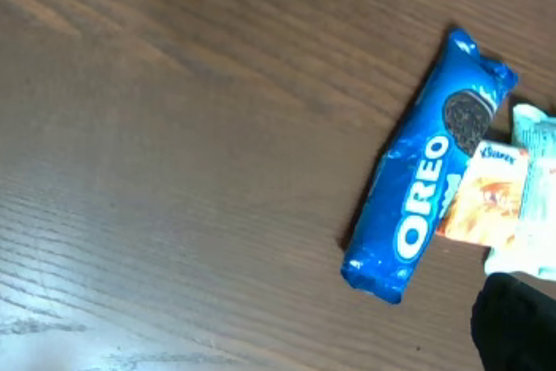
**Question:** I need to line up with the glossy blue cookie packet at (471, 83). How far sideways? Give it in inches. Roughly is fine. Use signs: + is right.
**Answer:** 7

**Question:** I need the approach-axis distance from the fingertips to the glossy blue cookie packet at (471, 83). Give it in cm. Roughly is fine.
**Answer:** 26

